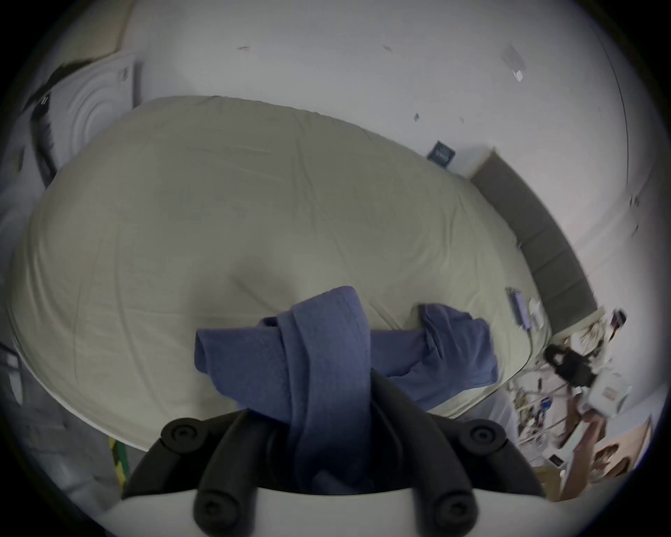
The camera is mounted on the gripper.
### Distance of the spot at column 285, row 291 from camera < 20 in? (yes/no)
Yes

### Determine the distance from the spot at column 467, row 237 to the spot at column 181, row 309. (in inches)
I get 28.7 in.

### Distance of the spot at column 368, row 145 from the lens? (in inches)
The depth is 27.3 in.

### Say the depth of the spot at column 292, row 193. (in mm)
Looks like 377 mm.

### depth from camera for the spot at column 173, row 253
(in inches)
Close to 9.2 in.

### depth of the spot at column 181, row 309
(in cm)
Looks like 20.5 cm.

